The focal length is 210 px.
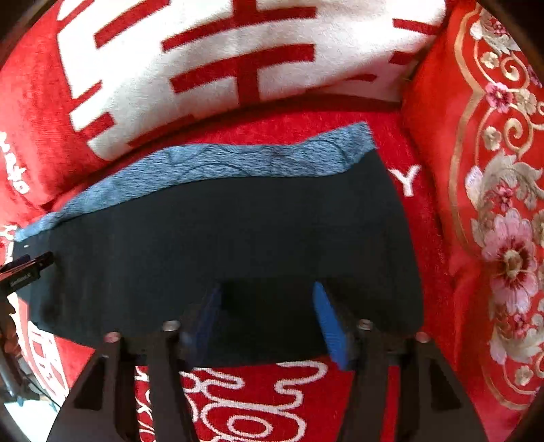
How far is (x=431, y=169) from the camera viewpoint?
0.405 ft

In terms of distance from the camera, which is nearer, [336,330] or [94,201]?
[336,330]

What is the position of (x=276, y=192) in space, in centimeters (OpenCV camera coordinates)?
(0.6, -2.6, 14.3)

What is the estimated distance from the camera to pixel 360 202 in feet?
0.43

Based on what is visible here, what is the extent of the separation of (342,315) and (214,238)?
0.311 ft

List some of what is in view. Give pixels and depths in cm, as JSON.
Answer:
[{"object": "blue-grey strip", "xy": [221, 163], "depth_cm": 15.5}, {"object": "pants", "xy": [237, 231], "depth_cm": 13.8}]

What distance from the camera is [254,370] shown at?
114 mm

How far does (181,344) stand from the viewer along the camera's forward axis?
0.07 metres

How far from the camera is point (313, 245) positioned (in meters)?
0.13

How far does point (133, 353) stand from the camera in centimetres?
6.1

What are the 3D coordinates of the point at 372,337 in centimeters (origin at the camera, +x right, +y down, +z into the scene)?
(4.1, 4.3, 6.7)

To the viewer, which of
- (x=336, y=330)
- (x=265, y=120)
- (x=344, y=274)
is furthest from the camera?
(x=265, y=120)

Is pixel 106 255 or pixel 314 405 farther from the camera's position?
pixel 106 255

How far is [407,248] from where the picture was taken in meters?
0.12

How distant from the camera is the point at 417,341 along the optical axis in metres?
0.06

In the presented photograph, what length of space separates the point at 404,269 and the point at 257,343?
106 millimetres

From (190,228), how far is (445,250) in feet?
0.64

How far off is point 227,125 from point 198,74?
5.8 cm
